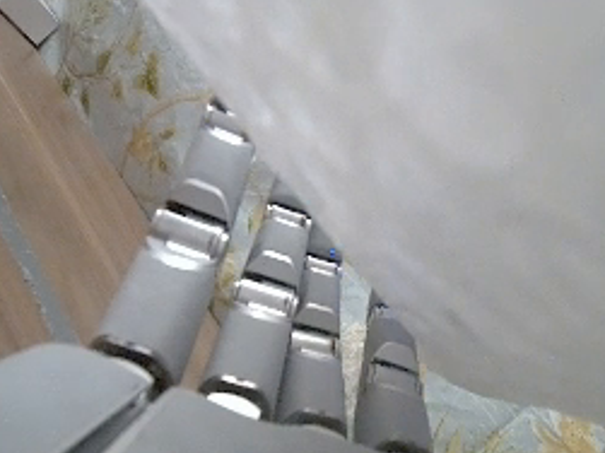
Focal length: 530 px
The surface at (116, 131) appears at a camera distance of 69.7 centimeters.
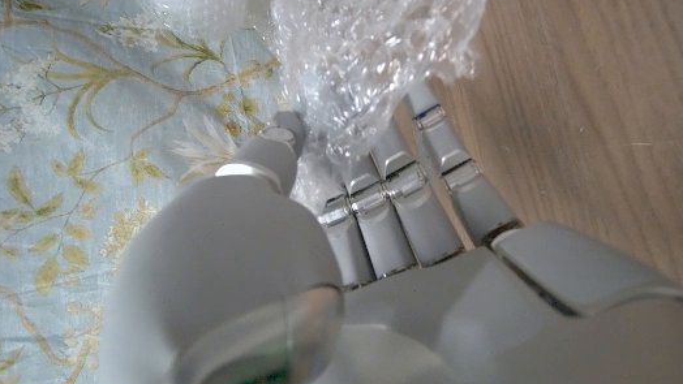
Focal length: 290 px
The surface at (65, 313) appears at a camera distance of 38.8 centimeters.
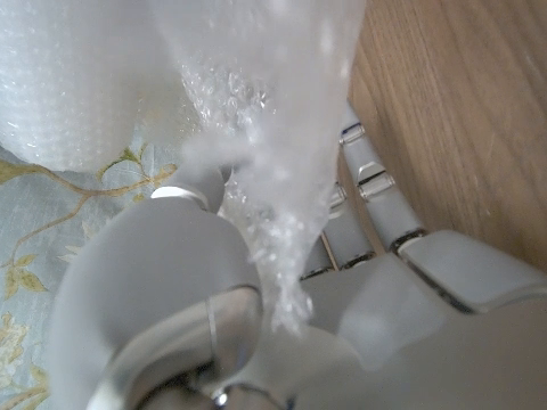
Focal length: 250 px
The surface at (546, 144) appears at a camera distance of 9.9 centimeters.
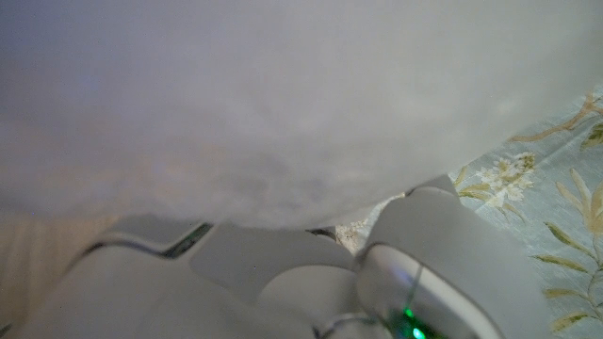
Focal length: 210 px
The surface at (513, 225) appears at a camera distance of 36.1 centimeters.
